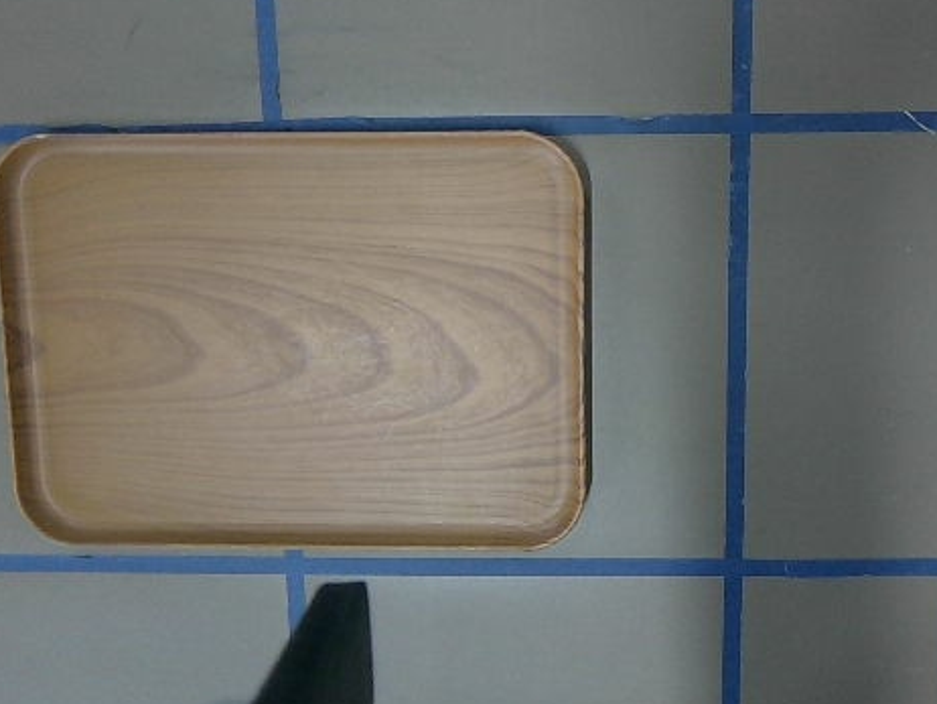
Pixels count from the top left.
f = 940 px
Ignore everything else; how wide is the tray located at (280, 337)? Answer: 12.2 inches
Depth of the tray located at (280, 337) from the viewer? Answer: 19.9 inches
